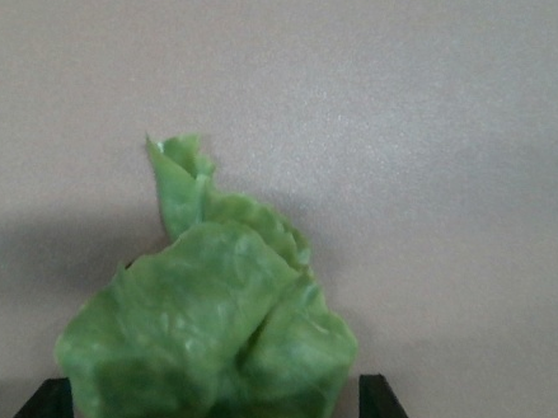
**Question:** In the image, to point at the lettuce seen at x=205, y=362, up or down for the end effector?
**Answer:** up

